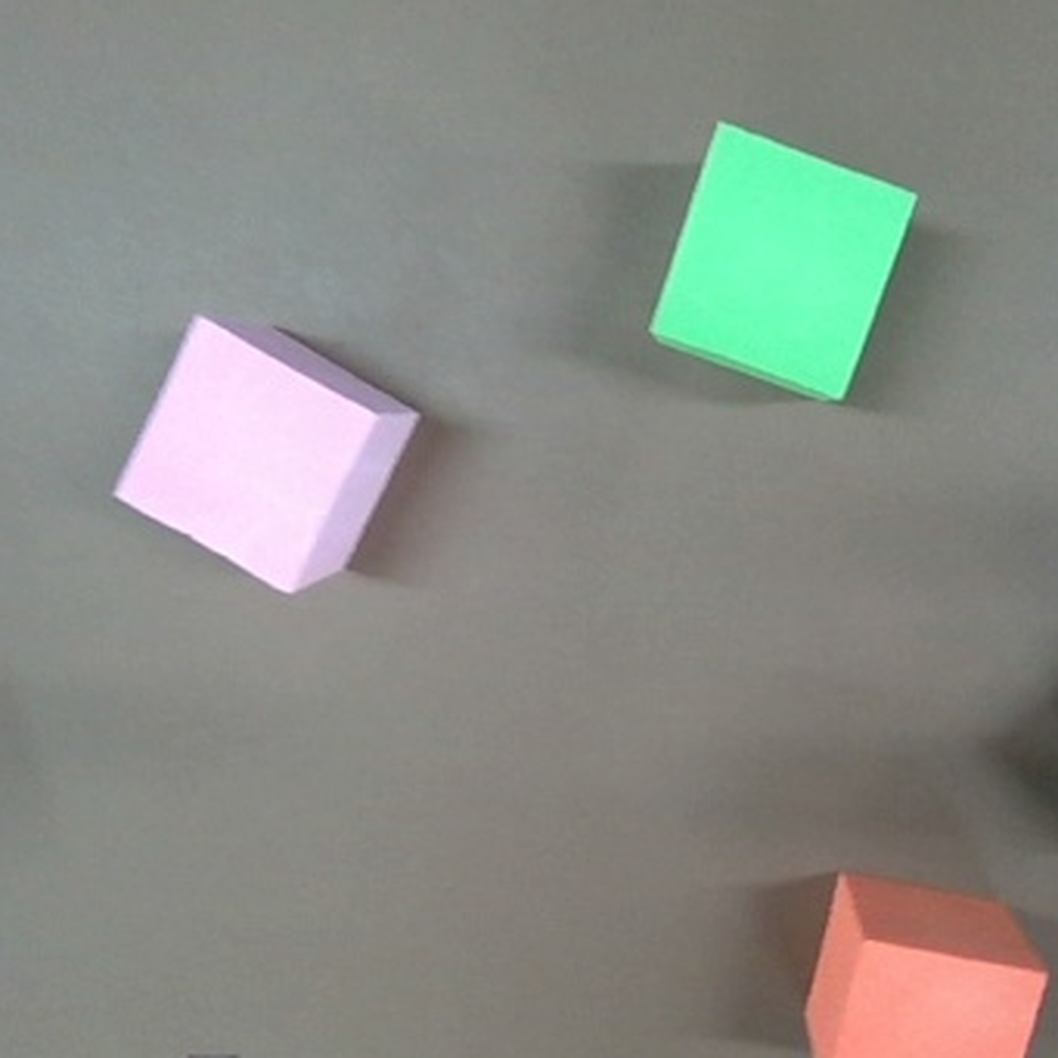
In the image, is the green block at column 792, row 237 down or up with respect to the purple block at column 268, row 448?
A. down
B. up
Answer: B. up
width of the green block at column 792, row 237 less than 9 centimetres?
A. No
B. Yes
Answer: B. Yes
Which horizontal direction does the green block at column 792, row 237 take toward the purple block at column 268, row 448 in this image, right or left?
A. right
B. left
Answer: B. left
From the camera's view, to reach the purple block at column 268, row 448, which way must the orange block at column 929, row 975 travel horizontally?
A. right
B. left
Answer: B. left
